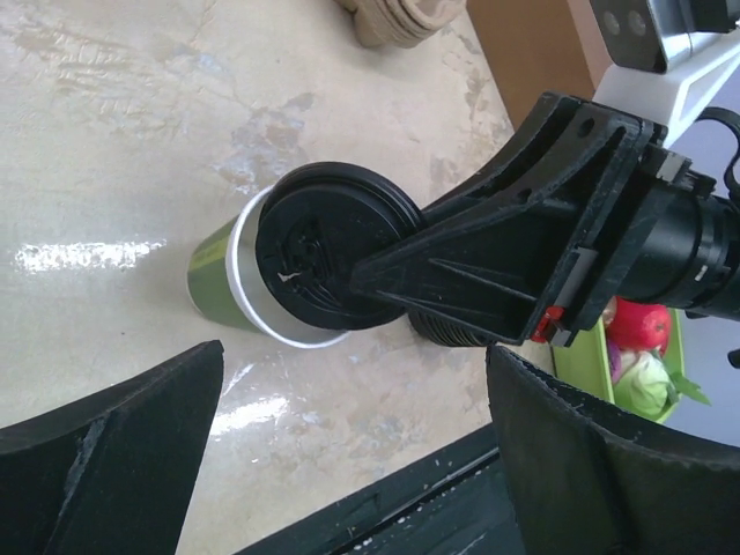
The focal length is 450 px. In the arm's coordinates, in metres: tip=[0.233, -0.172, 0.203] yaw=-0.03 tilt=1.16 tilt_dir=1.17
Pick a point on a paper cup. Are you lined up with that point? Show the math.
Paper cup: at (227, 289)
Where the gripper would land if lowered straight down: (175, 359)
Gap right in the picture: about -0.005 m (as if seen from straight overhead; perspective puts the point's pixel right of the landing spot)
Gap up in the picture: about 0.033 m
Picture right, in the arm's axes = (cos(yaw), sin(yaw)) = (cos(-0.03), sin(-0.03)) = (1.000, -0.030)
Picture up, in the arm's axes = (-sin(yaw), cos(yaw)) = (0.030, 1.000)
Move = gap right * picture right + gap up * picture up = -0.005 * (1.000, -0.030) + 0.033 * (0.030, 1.000) = (-0.004, 0.033) m
Goal = tip + move = (0.233, -0.172) + (-0.004, 0.033) = (0.229, -0.139) m
Length of the move = sqrt((-0.004)^2 + 0.033^2) = 0.033 m
Lined up (within 0.02 m)? 0.033 >= 0.02, so no
